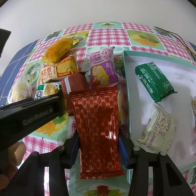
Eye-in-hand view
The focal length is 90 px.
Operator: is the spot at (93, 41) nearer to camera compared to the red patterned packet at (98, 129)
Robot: No.
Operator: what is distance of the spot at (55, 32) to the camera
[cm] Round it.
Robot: 34
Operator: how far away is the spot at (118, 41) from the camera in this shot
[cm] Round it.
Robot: 23
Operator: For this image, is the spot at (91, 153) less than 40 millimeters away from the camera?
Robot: No.
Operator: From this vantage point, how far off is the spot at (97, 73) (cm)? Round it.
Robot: 15
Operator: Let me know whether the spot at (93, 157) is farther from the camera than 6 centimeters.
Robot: Yes.
